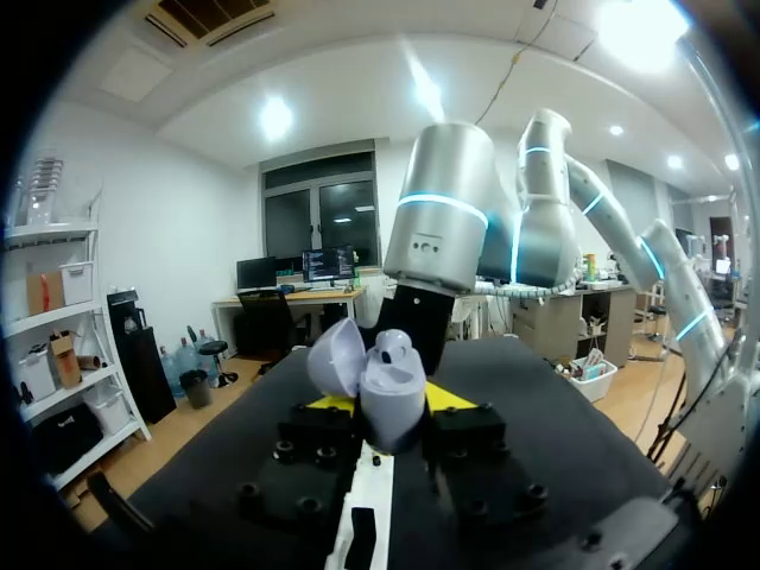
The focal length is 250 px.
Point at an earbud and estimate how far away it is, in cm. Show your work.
Position in the image: (392, 343)
Edges: (386, 330), (400, 359)
Size in the image = √((400 - 386)² + (359 - 330)²) = 32 px
Physical size ≈ 1.3 cm
Depth = focal length · physical size / size in the image = 250 · 1.3 / 32 = 10.2 cm
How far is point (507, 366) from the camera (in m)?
0.501
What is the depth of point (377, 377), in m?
0.089
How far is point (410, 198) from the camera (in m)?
0.230
